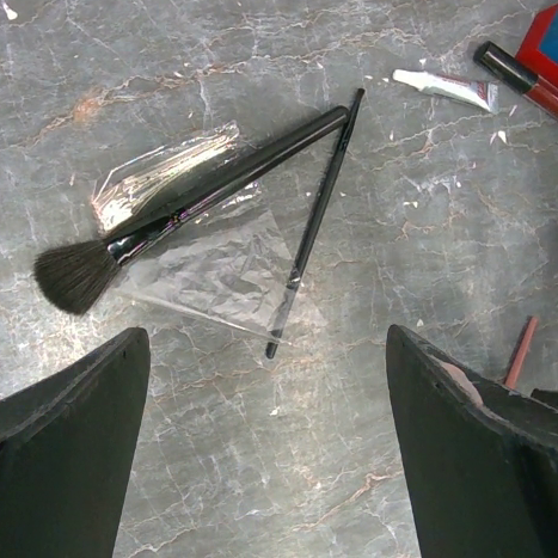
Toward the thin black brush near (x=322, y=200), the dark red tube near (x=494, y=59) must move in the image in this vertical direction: down.
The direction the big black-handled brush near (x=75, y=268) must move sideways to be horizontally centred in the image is right.
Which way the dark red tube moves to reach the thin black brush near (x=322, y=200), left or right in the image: left.
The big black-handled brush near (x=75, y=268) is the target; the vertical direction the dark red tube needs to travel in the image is down.
